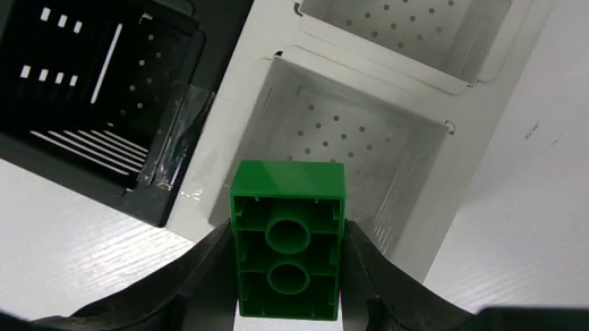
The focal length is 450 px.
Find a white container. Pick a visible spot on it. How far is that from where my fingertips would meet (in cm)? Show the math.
Where the fingertips would meet: pixel (289, 230), depth ≈ 14.9 cm
White container: pixel (428, 81), depth ≈ 17.0 cm
Ahead = object depth − fingertip depth = 17.0 − 14.9 = 2.1 cm
Right of the fingertips ≈ 5.3 cm
Down from the fingertips ≈ -5.5 cm
Straight-line distance = √(ahead² + right² + down²) = √(2.1² + 5.3² + (-5.5)²) = 7.9 cm
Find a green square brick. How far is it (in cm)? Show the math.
Position in the image: (288, 204)
Opposite edges: (285, 318), (289, 162)
Apparent size = √((289 − 285)² + (318 − 162)²) = 156 px
Actual size ≈ 4.9 cm
Depth = focal length × actual size / apparent size = 450 × 4.9 / 156 = 14.1 cm
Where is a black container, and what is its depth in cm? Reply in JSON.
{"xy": [113, 7], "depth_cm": 24.7}
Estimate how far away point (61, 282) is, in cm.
32.8
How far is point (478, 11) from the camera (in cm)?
22.9
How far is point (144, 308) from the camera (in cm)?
7.7
